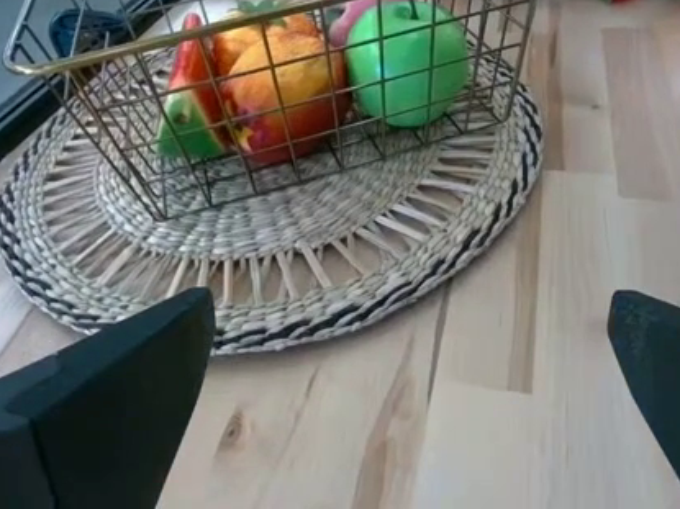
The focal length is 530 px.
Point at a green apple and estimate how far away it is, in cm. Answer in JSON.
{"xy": [397, 56], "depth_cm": 31.8}
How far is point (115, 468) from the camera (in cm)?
7.3
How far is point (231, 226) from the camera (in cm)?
32.8
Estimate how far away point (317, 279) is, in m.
0.295
